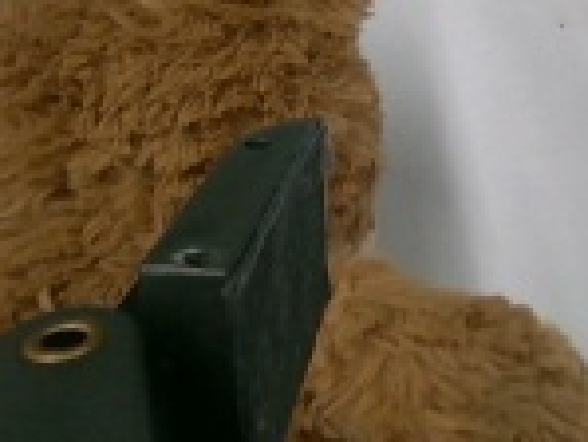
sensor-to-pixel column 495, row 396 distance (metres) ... 0.187
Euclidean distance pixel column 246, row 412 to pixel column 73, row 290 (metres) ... 0.125
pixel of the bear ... column 108, row 136
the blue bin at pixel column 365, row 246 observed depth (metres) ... Not in this picture
